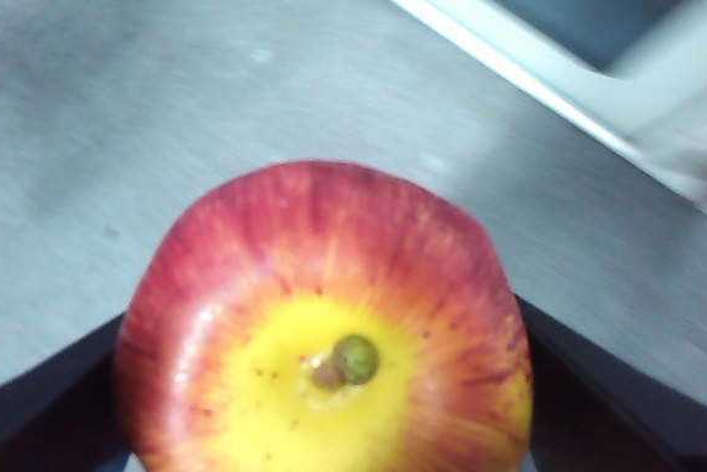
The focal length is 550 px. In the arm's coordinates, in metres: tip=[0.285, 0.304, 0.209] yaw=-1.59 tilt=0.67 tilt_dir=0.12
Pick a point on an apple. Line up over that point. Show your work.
Apple: pixel (325, 344)
Where the gripper would land: (333, 308)
Gap right in the picture ≈ 0.003 m
Gap up in the picture ≈ -0.007 m
Picture right, in the arm's axes = (cos(yaw), sin(yaw)) = (cos(-1.59), sin(-1.59)) = (-0.019, -1.000)
Picture up, in the arm's axes = (-sin(yaw), cos(yaw)) = (1.000, -0.019)
Move = gap right × picture right + gap up × picture up = 0.003 × (-0.019, -1.000) + (-0.007) × (1.000, -0.019) = (-0.007, -0.003) m
Goal = tip + move = (0.285, 0.304) + (-0.007, -0.003) = (0.278, 0.301) m
Length of the move = √((-0.007)² + (-0.003)²) = 0.008 m
Lined up already (within 0.02 m)? 0.008 < 0.02, so yes
